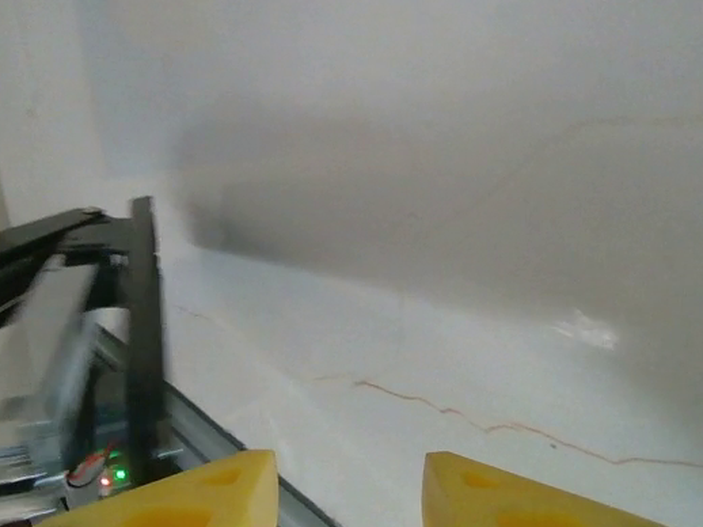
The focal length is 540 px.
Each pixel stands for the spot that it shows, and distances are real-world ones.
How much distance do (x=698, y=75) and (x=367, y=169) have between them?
7.6 cm

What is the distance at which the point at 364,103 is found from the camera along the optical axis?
137mm

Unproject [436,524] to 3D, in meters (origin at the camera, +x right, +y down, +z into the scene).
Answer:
(0.013, 0.041, 0.081)

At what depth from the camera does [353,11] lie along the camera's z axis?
13.3 centimetres

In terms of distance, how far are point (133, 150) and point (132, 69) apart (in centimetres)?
3.7

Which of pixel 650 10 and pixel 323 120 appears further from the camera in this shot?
pixel 323 120

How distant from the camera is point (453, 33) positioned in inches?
4.48

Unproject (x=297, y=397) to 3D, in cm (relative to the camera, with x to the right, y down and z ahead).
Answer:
(-2.0, 4.9, 19.5)

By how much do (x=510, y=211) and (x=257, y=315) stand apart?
0.118 metres

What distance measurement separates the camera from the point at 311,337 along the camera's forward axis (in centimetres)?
17.9

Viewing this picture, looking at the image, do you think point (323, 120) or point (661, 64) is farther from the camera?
point (323, 120)

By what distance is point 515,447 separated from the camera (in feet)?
0.413

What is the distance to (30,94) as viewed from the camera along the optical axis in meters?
0.369

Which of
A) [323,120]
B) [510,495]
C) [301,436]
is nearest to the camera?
[510,495]

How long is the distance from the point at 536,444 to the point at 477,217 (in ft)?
0.176

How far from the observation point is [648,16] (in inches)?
3.43

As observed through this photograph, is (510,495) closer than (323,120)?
Yes

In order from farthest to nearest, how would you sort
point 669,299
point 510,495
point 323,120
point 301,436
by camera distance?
point 301,436 → point 323,120 → point 669,299 → point 510,495

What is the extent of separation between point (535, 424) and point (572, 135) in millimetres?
64

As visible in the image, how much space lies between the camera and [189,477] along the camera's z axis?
0.252 feet

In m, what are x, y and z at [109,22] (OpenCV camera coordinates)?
(-0.110, -0.109, 0.243)

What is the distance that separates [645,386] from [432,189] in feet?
0.200

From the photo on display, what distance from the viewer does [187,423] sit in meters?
0.290
